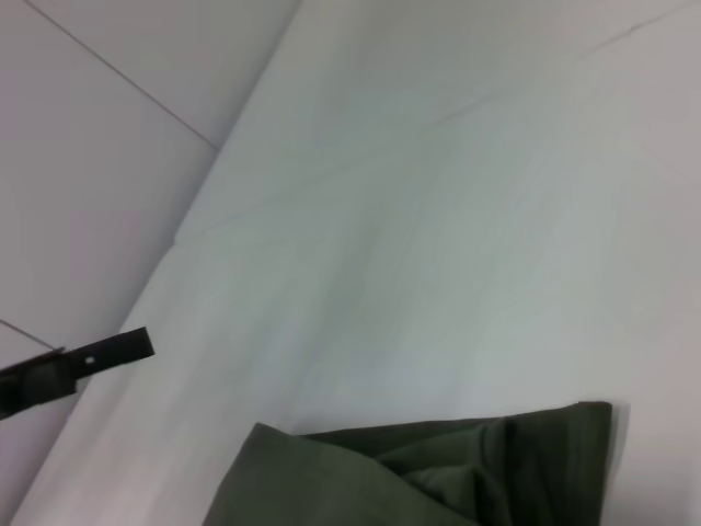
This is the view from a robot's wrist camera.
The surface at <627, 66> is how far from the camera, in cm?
~40.1 centimeters
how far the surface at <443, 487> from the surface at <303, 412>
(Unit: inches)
~7.7 inches
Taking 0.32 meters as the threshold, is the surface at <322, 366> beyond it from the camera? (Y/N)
Y
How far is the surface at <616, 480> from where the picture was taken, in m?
~0.252 meters
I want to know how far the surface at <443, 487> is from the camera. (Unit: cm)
~26.0 centimeters
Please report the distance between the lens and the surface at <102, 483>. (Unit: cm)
~63.2 centimeters
